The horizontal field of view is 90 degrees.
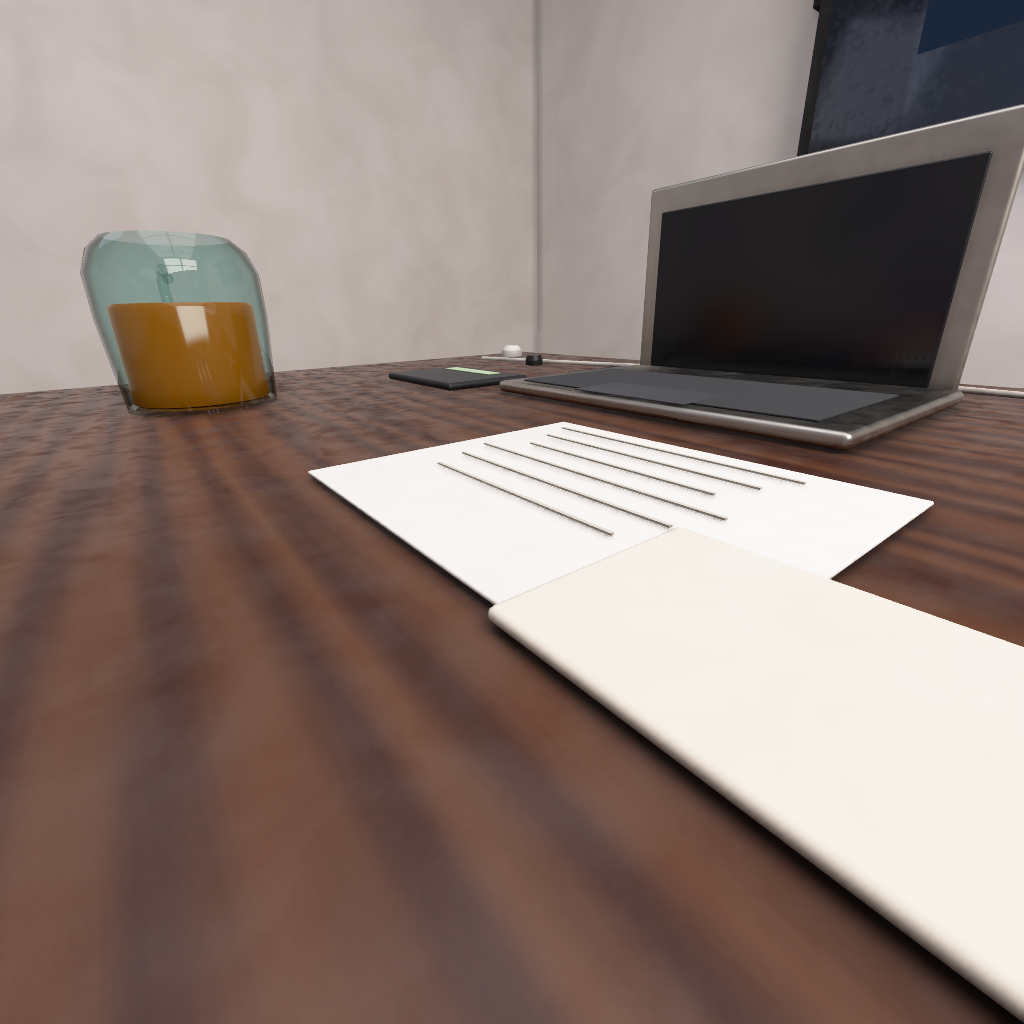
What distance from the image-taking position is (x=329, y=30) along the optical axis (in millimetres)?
2335

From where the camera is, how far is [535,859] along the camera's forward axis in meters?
0.129

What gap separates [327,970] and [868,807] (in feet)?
0.438

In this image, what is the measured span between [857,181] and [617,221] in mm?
2425

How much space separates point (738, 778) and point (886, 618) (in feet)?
0.383

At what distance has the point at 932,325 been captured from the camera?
26.14 inches

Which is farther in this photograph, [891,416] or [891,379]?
[891,379]

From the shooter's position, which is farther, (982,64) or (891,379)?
(982,64)

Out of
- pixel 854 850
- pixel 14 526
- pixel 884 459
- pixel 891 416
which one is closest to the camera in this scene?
pixel 854 850

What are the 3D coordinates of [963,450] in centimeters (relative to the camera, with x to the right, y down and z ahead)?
(42.0, -5.7, 47.3)

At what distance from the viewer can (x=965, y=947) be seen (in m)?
0.101

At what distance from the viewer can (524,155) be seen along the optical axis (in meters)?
3.106

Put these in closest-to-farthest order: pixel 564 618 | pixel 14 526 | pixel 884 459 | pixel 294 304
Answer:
pixel 564 618
pixel 14 526
pixel 884 459
pixel 294 304

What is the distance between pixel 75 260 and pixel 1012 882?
113.79 inches

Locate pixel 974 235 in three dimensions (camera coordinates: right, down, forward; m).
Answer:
(0.559, -0.334, 0.615)

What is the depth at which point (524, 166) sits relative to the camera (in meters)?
3.126

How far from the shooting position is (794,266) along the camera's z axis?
77.5 cm

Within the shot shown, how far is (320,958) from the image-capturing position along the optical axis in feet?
0.363

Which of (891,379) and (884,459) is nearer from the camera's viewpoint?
(884,459)

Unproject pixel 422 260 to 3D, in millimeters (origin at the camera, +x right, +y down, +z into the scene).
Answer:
(-511, -1436, 2901)

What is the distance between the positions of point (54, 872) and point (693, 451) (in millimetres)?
465

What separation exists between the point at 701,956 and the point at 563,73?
12.365ft

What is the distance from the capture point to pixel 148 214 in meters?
2.132
